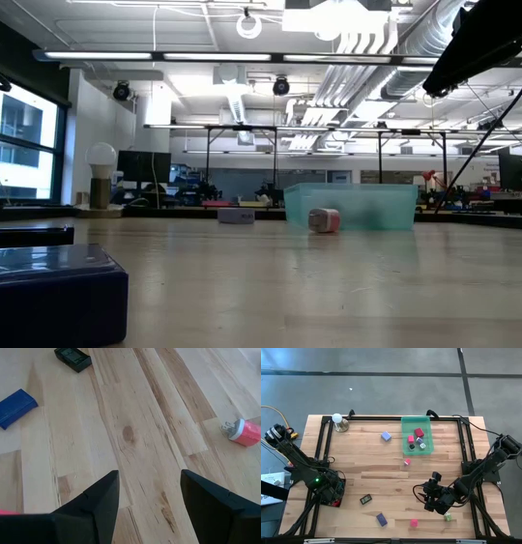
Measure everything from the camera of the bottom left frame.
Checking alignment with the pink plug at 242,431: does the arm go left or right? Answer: Right.
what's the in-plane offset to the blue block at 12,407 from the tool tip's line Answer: 199 millimetres left and 18 millimetres up.
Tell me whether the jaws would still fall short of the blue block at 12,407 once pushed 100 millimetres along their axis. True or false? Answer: True.
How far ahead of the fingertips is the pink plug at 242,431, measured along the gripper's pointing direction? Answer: ~147 millimetres.
